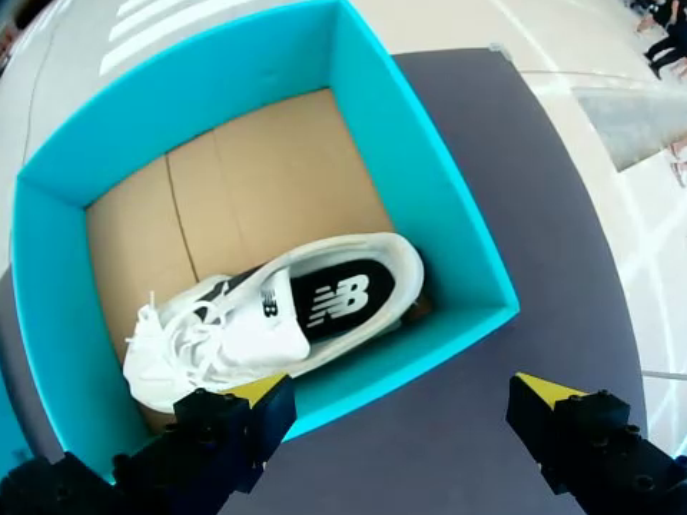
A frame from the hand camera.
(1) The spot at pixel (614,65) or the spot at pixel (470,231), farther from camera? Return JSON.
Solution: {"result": "spot at pixel (614,65)"}
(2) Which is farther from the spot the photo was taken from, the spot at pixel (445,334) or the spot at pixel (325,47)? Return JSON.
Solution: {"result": "spot at pixel (325,47)"}
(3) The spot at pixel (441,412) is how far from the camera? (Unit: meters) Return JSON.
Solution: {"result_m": 0.279}
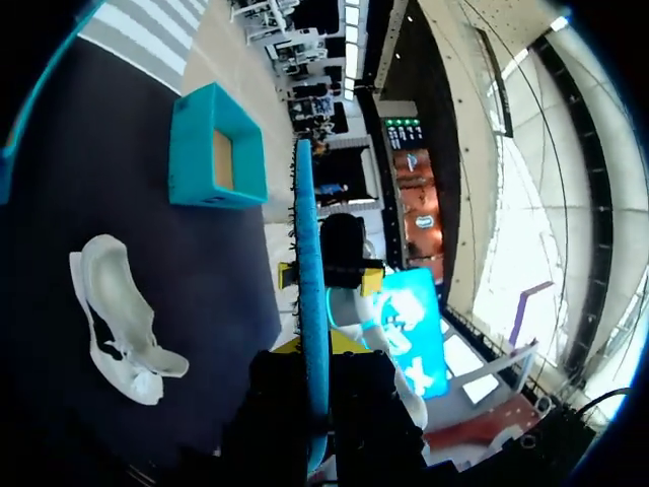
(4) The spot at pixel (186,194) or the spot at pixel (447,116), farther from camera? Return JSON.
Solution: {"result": "spot at pixel (447,116)"}
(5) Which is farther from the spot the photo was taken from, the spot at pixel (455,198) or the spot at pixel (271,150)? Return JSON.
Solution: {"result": "spot at pixel (455,198)"}
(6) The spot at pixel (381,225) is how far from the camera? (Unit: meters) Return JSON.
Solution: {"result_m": 7.341}
